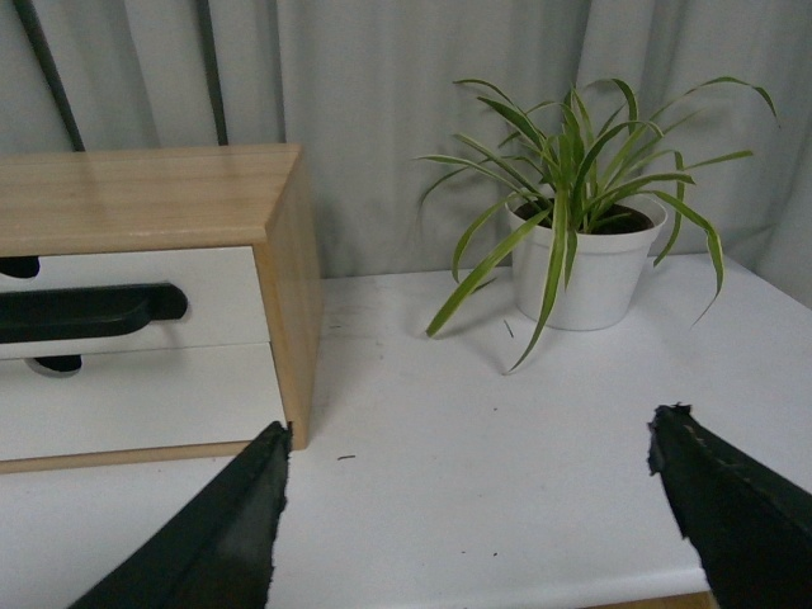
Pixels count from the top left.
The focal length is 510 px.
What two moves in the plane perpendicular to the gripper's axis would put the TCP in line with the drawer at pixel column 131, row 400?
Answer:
left by 22.9 cm, down by 19.3 cm
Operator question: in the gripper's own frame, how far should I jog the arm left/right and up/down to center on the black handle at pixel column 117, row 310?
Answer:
left by 19.9 cm, down by 9.6 cm
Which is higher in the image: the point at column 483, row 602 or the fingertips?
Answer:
the fingertips
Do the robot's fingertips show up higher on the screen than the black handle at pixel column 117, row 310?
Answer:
no
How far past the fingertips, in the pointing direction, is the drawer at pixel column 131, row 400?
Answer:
23.4 cm
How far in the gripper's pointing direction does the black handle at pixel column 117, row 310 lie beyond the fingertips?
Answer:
21.0 cm
